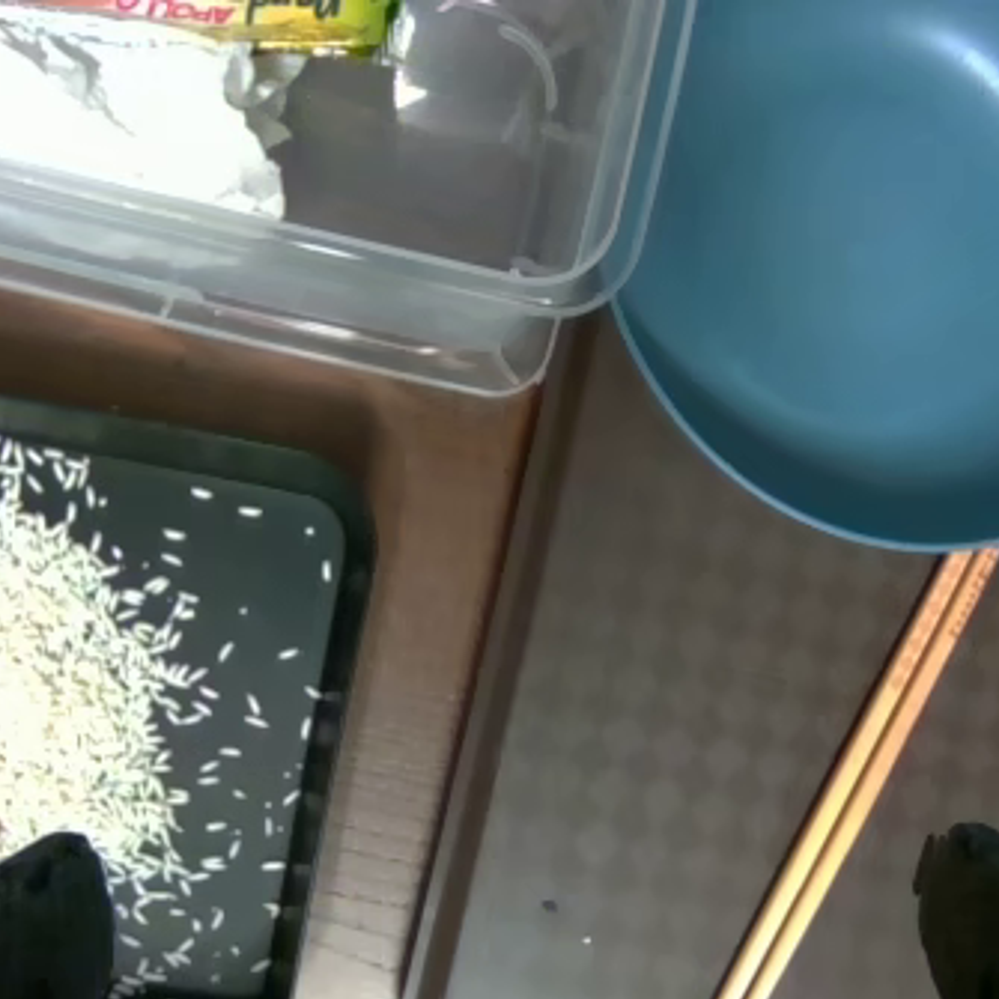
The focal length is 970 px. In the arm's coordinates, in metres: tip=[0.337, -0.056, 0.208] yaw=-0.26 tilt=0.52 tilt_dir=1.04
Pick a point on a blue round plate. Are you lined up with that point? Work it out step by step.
Blue round plate: at (922, 308)
Going straight down, the gripper lands at: (400, 674)
Gap right in the picture ≈ 0.178 m
Gap up in the picture ≈ 0.126 m
Picture right, in the arm's axes = (cos(yaw), sin(yaw)) = (cos(-0.26), sin(-0.26)) = (0.966, -0.257)
Picture up, in the arm's axes = (-sin(yaw), cos(yaw)) = (0.257, 0.966)
Move = gap right × picture right + gap up × picture up = 0.178 × (0.966, -0.257) + 0.126 × (0.257, 0.966) = (0.204, 0.076) m
Goal = tip + move = (0.337, -0.056) + (0.204, 0.076) = (0.541, 0.020) m
Distance to move = √(0.204² + 0.076²) = 0.218 m
Lined up (within 0.02 m)? 0.218 ≥ 0.02, so no
